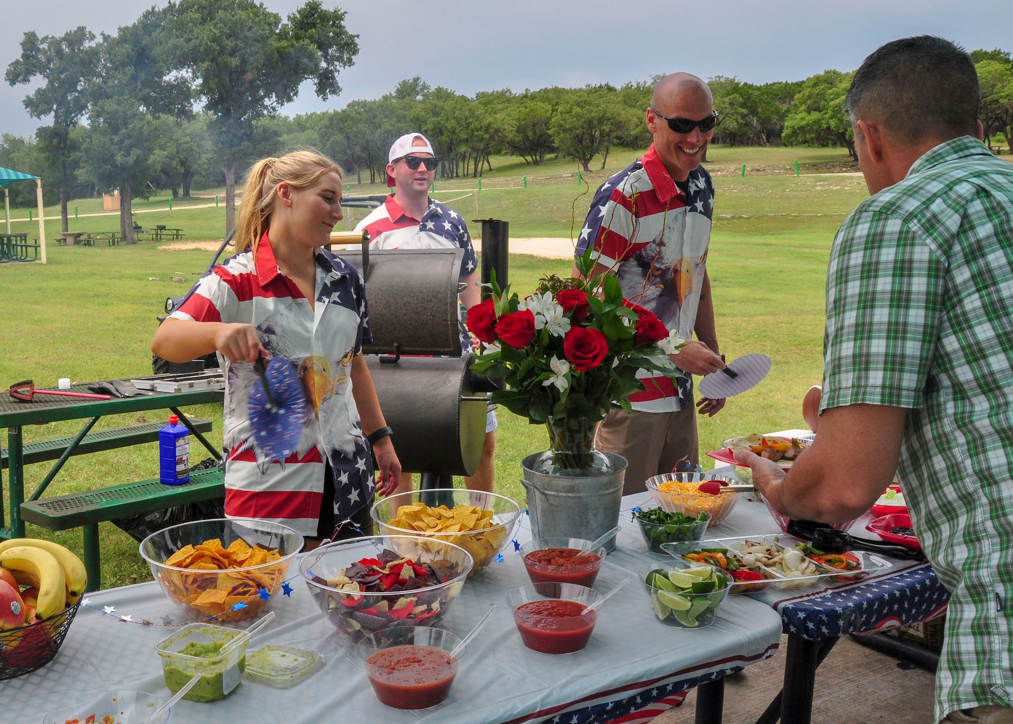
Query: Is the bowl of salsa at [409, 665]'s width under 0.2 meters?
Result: yep
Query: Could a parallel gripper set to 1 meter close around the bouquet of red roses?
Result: yep
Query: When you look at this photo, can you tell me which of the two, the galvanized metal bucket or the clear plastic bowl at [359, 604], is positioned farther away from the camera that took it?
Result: the galvanized metal bucket
